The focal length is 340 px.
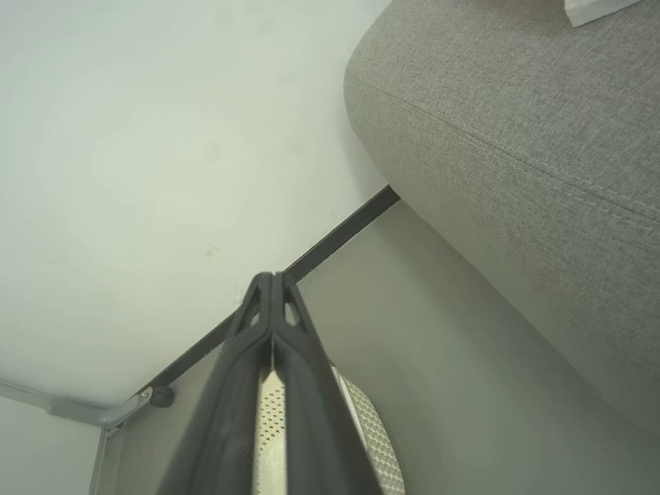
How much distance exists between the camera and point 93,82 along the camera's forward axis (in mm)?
453

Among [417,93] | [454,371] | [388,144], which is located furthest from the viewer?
[454,371]

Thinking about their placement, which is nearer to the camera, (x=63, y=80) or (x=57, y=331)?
(x=63, y=80)

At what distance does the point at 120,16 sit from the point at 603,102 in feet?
1.728

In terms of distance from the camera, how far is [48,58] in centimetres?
41.8

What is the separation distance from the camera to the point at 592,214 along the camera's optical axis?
0.595 feet

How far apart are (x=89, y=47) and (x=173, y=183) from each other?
221 mm

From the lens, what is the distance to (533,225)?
0.217 metres

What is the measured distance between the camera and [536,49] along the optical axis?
8.88 inches

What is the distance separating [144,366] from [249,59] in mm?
763

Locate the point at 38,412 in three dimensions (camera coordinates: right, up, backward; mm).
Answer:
(-737, -418, -724)

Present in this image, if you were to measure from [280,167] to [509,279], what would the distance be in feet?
1.427

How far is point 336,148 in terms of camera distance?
62.7 cm

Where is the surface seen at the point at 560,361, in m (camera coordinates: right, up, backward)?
(0.268, -0.134, -0.413)

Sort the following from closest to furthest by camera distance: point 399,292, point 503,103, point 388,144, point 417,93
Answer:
point 503,103 < point 417,93 < point 388,144 < point 399,292

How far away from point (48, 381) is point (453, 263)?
3.253 ft

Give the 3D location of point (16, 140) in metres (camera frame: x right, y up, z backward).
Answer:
(-0.475, 0.166, -0.457)

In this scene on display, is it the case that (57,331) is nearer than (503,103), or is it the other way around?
(503,103)

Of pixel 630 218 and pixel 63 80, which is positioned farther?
pixel 63 80

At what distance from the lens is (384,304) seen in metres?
0.612

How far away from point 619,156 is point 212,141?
1.711 feet

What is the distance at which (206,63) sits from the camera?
48.7 centimetres

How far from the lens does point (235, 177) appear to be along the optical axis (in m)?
0.601
